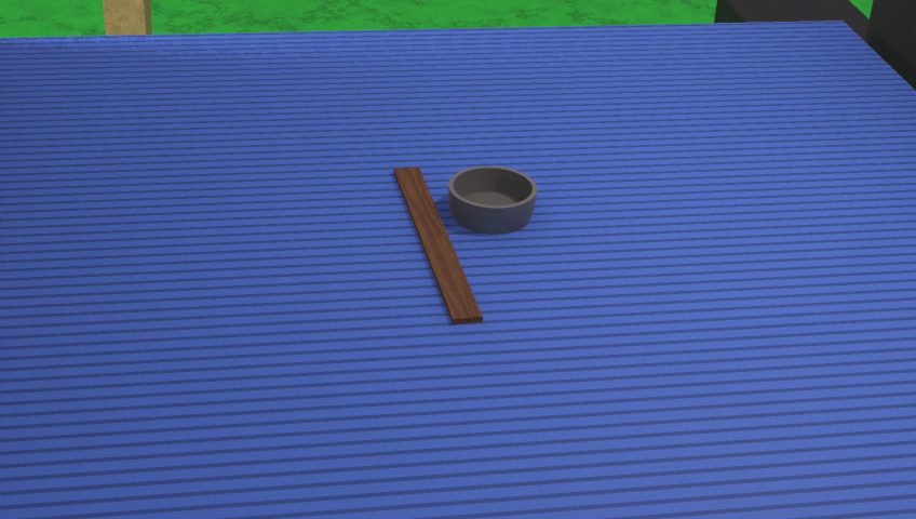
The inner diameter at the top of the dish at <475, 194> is 65 millimeters.
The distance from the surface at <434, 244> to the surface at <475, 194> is 93 millimeters.
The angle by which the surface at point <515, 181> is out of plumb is 3°.
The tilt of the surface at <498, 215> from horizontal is 87°.
